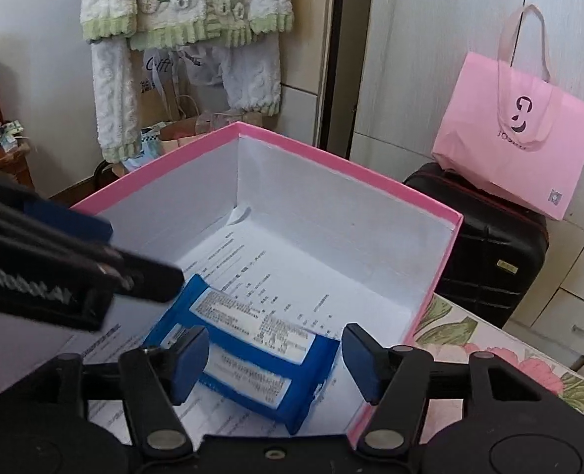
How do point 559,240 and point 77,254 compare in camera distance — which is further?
point 559,240

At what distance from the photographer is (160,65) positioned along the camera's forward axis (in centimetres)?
122.8

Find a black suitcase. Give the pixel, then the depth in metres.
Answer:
[487, 256], 0.665 metres

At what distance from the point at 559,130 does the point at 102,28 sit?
3.087ft

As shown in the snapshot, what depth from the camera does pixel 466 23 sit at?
2.095ft

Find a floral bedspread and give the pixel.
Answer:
[516, 359]

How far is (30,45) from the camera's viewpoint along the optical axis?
0.91m

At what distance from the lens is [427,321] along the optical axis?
0.30 meters

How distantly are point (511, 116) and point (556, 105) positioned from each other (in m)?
0.10

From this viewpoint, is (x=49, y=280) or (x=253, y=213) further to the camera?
(x=253, y=213)

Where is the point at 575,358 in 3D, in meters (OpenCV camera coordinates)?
(0.912, 0.375, 0.871)

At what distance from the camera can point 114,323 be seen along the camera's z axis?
0.26m

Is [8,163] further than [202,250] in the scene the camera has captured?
Yes

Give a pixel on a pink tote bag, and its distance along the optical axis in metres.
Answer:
[516, 136], 0.613 metres

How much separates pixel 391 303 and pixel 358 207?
88mm

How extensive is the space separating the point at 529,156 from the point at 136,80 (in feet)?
2.97

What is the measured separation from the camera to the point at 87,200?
20.7 centimetres

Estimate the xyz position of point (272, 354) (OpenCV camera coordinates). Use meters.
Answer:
(-0.013, 0.079, 0.239)

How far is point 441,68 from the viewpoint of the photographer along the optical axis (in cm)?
73.0

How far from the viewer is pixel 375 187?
0.26m
